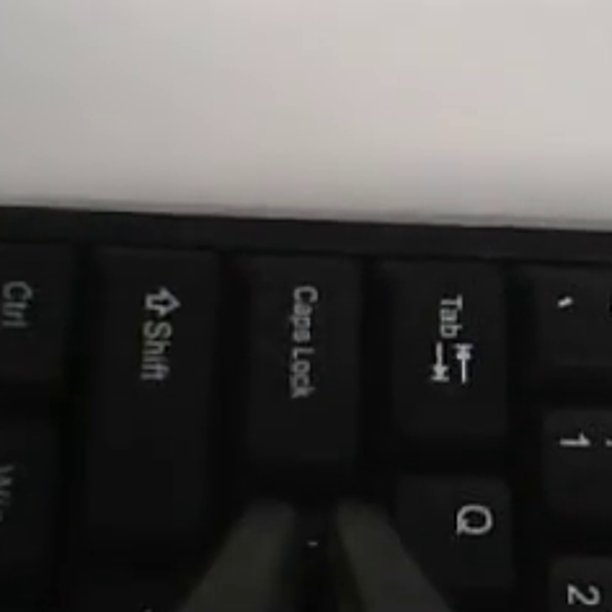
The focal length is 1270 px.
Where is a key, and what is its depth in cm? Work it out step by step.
Pixel: (156, 336)
Endpoints: (143, 545), (158, 251)
Size in the image = √((158 - 143)² + (545 - 251)²) = 294 px
Physical size ≈ 3.8 cm
Depth = focal length × physical size / size in the image = 1270 × 3.8 / 294 = 16.4 cm
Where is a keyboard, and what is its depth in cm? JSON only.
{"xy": [610, 432], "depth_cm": 16.3}
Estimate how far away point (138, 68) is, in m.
0.20
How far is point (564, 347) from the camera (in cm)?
16.7
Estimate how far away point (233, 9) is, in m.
0.20
